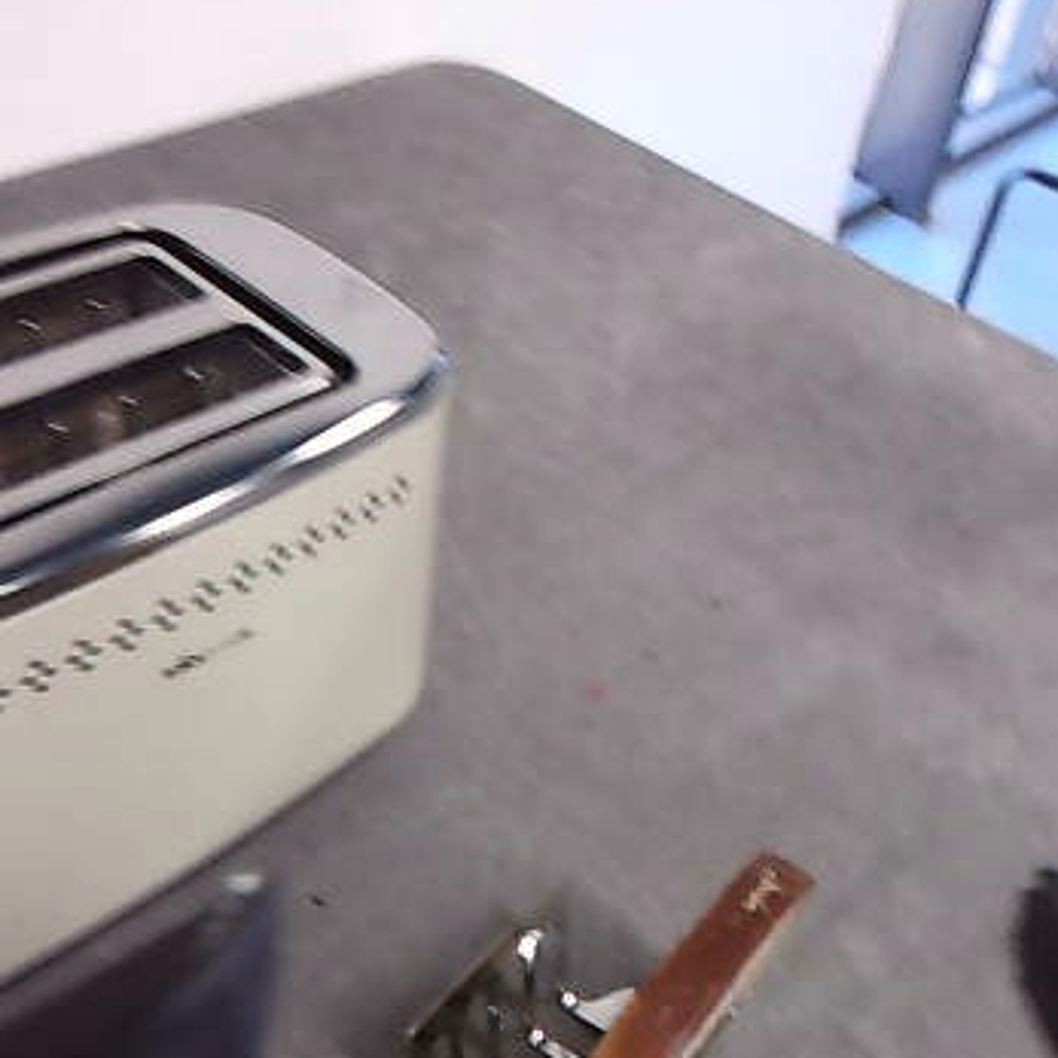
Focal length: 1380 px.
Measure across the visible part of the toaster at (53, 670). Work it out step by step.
Physical size ~ 25.0 cm
Endpoints: (53, 224), (53, 952)
Apparent size = 952 - 224 = 728 px
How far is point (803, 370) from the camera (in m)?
0.848
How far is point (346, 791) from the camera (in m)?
0.556
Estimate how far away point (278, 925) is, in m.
0.507
